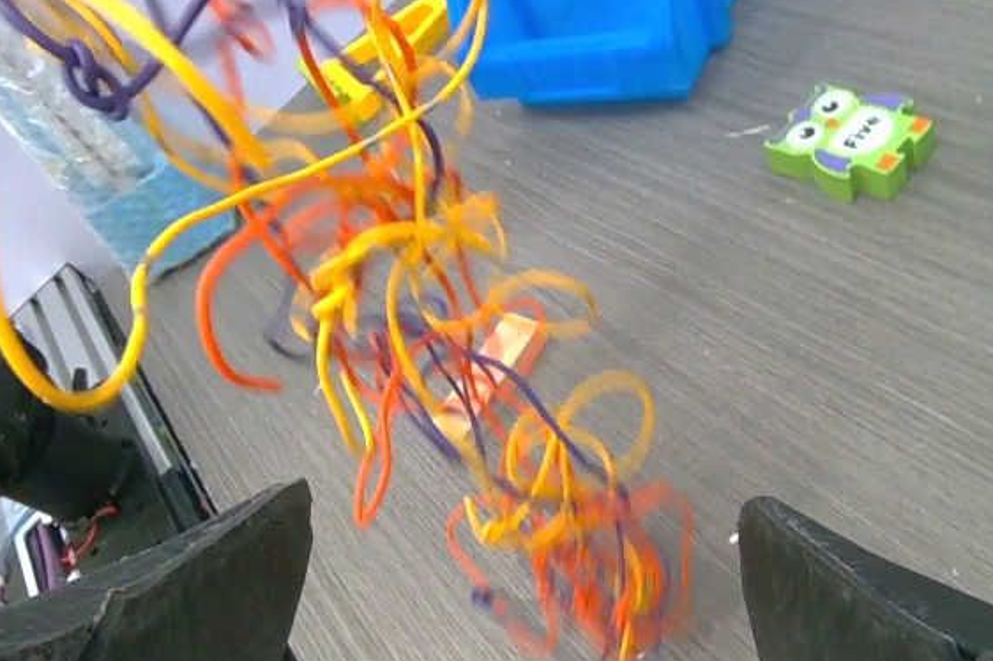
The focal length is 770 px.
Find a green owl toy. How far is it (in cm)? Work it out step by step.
Position in the image: (852, 144)
Endpoints: (777, 135), (930, 155)
Apparent size = sqrt((930 - 777)^2 + (155 - 135)^2) = 154 px
Actual size ≈ 7.3 cm
Depth = focal length * actual size / apparent size = 770 * 7.3 / 154 = 36.5 cm
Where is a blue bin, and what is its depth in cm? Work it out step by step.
Position in the image: (580, 46)
Endpoints: (483, 49), (711, 49)
Apparent size = 711 - 483 = 228 px
Actual size ≈ 14.1 cm
Depth = focal length * actual size / apparent size = 770 * 14.1 / 228 = 47.6 cm
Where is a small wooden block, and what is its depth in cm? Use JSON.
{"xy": [513, 345], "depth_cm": 41.5}
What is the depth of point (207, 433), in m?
0.505
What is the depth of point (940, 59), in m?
0.396
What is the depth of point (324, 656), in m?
0.380
